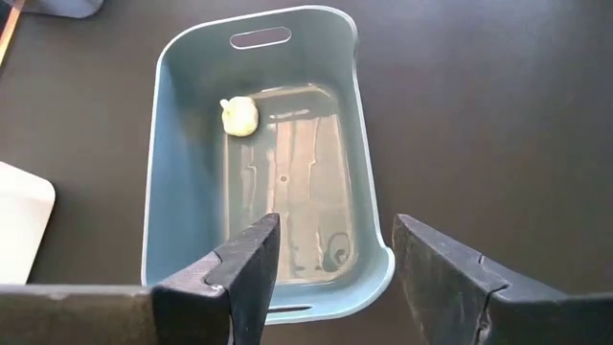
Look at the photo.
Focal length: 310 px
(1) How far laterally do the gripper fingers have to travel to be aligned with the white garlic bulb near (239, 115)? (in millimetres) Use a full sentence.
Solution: The arm's lateral step to align the jaws with the white garlic bulb near (239, 115) is 70 millimetres left.
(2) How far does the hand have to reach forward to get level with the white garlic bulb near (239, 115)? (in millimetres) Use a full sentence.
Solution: Measured along the approach axis, the fingertips are short of the white garlic bulb near (239, 115) by 170 millimetres.
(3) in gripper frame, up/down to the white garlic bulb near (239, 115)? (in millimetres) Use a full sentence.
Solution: In the wrist camera image, the vertical offset of the white garlic bulb near (239, 115) from the gripper's pointing line is 14 millimetres up.
